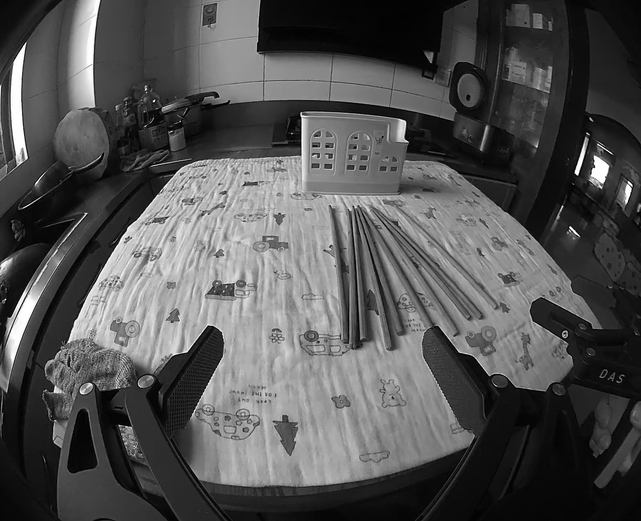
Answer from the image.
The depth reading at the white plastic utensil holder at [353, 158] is 15.8 inches.
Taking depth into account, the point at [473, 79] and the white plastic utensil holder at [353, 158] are 45.7 inches apart.
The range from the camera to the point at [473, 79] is 33.9 inches.
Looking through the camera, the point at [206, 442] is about 5.2 inches away.
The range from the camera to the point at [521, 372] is 6.9 inches.
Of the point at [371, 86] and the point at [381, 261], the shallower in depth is the point at [381, 261].
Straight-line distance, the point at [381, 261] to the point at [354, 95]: 44.5 inches.
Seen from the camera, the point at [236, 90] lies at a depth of 37.3 inches.
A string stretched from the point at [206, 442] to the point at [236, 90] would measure 51.2 inches.
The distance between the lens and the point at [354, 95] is 41.5 inches.
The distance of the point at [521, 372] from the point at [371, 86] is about 51.8 inches.
